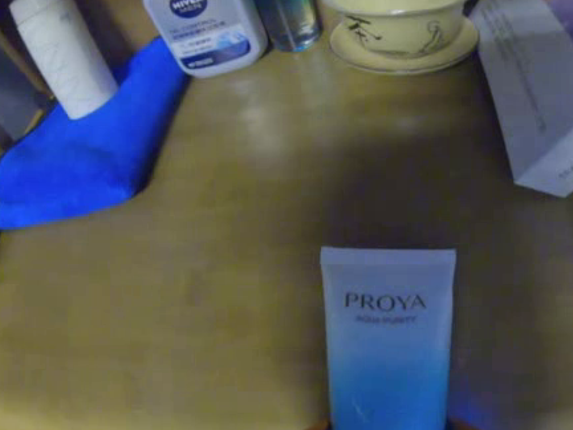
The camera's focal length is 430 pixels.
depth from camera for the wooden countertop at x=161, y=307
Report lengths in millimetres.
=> 187 millimetres
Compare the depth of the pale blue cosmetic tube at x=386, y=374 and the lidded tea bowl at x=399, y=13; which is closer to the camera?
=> The pale blue cosmetic tube
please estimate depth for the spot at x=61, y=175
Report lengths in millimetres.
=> 236 millimetres
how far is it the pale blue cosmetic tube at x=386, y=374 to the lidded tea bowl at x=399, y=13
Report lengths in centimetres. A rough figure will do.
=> 19 centimetres
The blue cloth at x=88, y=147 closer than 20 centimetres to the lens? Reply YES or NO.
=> NO
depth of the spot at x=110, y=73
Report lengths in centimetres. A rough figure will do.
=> 29 centimetres
